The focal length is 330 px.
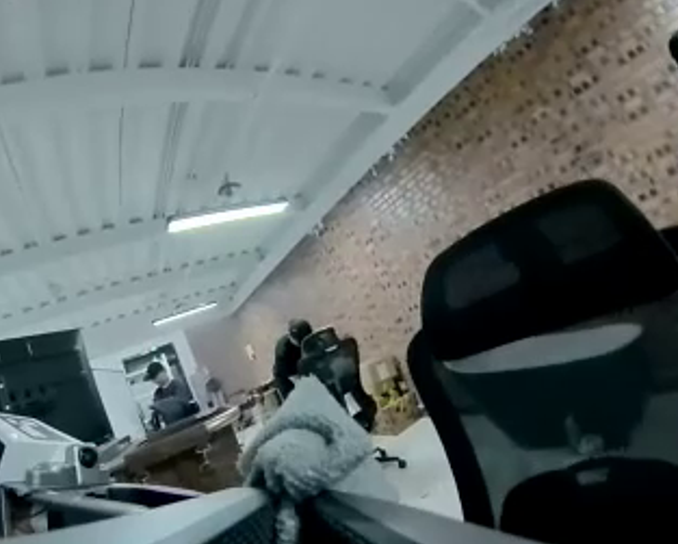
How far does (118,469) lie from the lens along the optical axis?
0.467 metres

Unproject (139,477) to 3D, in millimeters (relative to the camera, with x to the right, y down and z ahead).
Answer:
(-383, 392, 483)

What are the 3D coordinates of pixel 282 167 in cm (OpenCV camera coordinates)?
(-55.9, -107.7, 332.1)

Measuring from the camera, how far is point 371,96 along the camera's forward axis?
2.758 meters

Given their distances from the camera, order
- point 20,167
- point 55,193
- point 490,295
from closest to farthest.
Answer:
point 490,295 → point 20,167 → point 55,193

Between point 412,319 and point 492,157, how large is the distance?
1.589 metres

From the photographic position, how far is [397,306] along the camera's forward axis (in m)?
3.257

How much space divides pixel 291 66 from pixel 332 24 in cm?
40.0

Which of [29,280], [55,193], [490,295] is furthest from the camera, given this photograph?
[29,280]

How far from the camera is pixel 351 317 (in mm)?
3811

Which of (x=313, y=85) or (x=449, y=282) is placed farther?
(x=313, y=85)

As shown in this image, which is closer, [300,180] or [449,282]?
[449,282]

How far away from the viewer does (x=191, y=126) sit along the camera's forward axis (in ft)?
7.336

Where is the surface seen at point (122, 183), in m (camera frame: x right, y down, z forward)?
(-1.737, -0.786, 2.346)

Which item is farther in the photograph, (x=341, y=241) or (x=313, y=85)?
(x=341, y=241)

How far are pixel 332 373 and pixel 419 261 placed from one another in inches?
52.85

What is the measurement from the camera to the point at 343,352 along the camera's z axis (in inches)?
94.10

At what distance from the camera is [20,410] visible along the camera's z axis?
2.957 ft

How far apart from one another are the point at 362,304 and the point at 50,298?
12.563ft

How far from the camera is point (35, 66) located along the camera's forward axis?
1166 mm

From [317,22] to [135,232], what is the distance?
2.407m

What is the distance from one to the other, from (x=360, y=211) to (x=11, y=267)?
340.0 centimetres

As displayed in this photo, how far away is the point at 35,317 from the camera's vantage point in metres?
3.061
